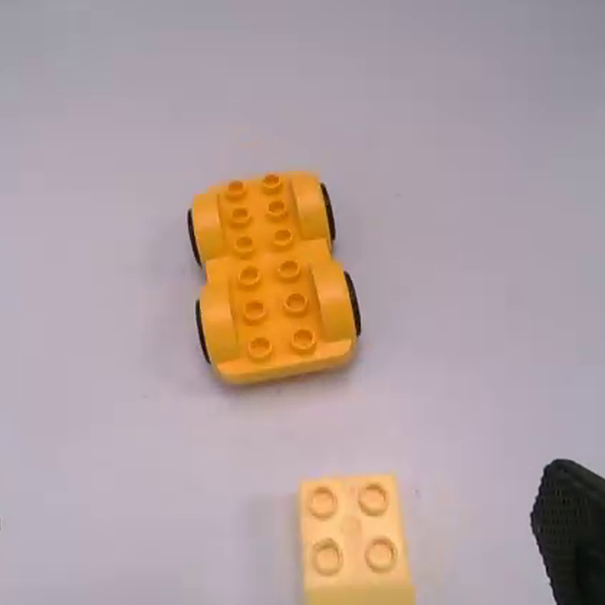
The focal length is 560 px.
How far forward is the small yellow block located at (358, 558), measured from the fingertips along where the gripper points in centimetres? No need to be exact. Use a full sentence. Moving straight along its axis, the tool tip reaches the level of the small yellow block located at (358, 558) after 5 cm.
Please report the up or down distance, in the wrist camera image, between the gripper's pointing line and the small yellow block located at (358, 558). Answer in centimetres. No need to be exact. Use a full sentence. In the wrist view, the vertical jog that puts the tool tip in line with the small yellow block located at (358, 558) is 8 cm down.
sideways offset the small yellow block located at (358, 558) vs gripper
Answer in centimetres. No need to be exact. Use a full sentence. Relative to the jaws, the side-to-side position of the small yellow block located at (358, 558) is 3 cm right.
